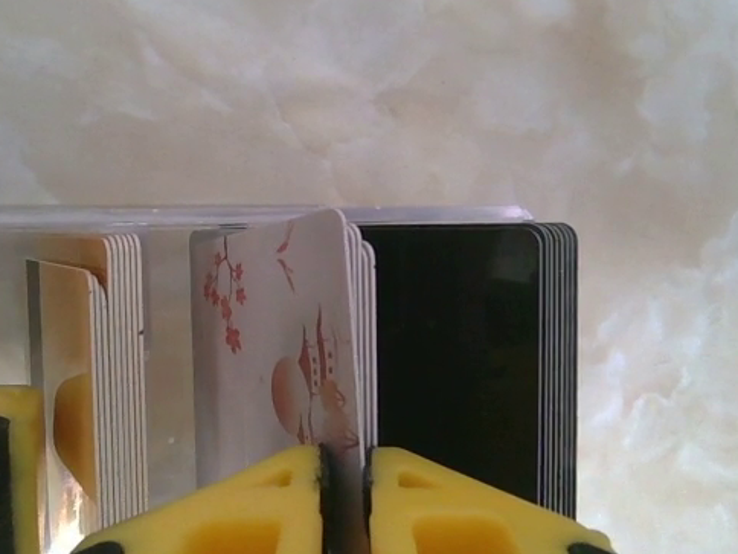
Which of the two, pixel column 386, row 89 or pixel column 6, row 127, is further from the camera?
Pixel column 386, row 89.

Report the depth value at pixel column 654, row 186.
Approximately 19.0 cm.

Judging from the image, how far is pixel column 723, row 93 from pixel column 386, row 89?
Approximately 11.6 cm.

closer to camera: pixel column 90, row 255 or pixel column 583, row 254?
Pixel column 90, row 255.

